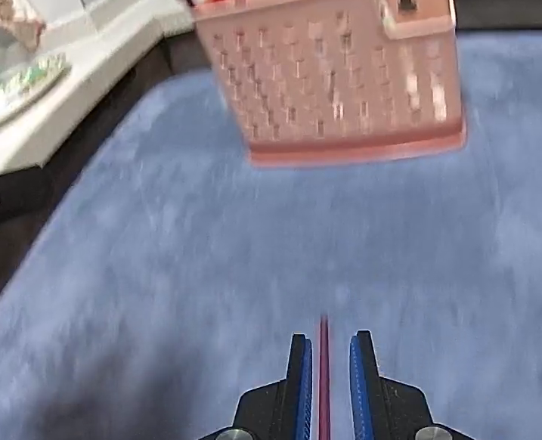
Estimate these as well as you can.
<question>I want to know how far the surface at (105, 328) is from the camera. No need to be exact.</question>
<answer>0.33 metres.</answer>
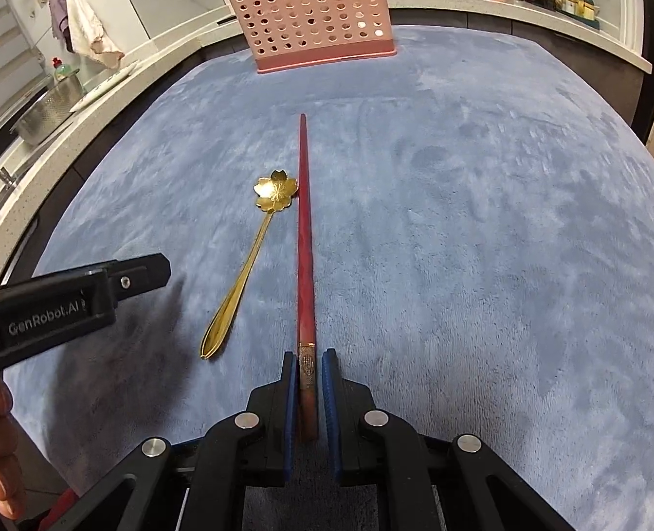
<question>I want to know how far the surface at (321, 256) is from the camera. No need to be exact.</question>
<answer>0.15 metres.</answer>
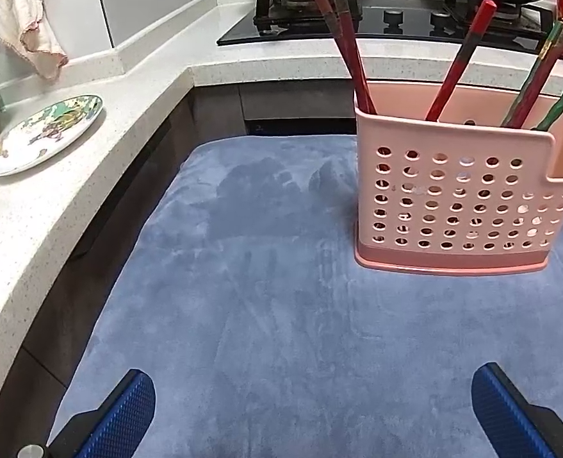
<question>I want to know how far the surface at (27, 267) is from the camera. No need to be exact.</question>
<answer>0.30 metres.</answer>
